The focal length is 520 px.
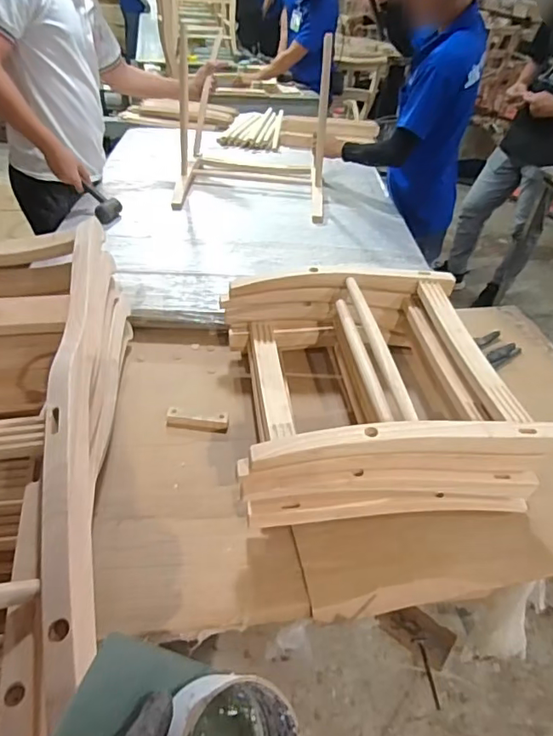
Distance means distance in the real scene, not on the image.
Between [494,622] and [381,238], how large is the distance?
1.091 meters

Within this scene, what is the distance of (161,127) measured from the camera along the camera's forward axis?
8.386 feet

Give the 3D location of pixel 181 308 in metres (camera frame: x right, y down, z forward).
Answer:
(-0.219, -0.137, 1.212)

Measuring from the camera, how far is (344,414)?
1.031m

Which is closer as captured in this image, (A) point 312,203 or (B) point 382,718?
(B) point 382,718

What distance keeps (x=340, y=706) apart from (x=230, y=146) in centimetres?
211.9

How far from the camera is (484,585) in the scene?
799 millimetres

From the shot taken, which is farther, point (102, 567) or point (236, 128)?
point (236, 128)

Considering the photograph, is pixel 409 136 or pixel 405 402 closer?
pixel 405 402

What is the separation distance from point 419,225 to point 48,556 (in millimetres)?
1688

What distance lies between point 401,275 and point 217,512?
1.956ft

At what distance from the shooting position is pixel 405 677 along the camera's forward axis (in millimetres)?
1366

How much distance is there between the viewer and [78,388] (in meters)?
0.681

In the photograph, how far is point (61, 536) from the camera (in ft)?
1.758

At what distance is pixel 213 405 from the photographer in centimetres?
103.9

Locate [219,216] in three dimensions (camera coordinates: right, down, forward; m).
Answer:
(-0.183, -0.483, 1.669)

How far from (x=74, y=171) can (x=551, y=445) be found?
4.710 ft

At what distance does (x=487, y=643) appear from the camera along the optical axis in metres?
0.905

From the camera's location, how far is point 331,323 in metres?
1.132

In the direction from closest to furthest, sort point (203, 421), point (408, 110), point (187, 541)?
1. point (187, 541)
2. point (203, 421)
3. point (408, 110)

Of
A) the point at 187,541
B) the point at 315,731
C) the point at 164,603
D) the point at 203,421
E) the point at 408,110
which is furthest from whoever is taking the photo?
the point at 408,110

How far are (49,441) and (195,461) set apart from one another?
0.352 m

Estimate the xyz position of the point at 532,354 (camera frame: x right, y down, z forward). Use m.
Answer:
(0.616, -0.032, 1.264)
